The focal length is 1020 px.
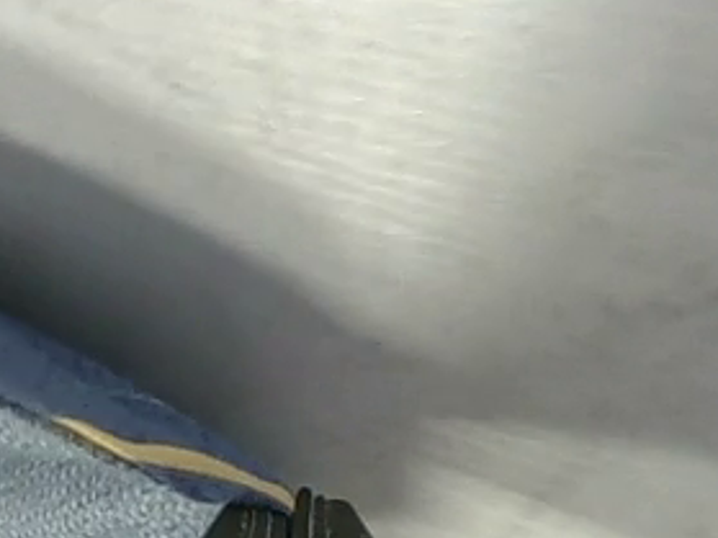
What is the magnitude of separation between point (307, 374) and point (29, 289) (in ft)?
0.18

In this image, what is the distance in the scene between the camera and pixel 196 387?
0.18 m

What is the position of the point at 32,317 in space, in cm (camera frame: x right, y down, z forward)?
(-6.1, 0.9, 18.8)

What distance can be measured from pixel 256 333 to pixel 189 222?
23 millimetres

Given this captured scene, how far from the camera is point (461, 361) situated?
0.489ft

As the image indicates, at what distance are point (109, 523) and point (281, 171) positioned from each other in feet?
0.23

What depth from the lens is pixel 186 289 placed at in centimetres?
16.4

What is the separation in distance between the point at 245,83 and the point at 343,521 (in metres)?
0.06

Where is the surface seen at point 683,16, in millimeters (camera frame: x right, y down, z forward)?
(31, -24, 102)

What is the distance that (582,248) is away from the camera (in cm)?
12.6

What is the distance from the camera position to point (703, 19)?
0.10 m

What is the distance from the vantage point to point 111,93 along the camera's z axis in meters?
0.14

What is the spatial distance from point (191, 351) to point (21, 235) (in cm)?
3.5

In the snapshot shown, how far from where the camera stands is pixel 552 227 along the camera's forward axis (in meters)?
0.13

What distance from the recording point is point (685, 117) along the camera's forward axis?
4.30 inches

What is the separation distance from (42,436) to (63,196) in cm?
3.8

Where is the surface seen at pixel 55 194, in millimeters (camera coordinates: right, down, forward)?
(-48, -11, 160)

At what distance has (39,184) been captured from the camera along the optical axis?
0.16 meters
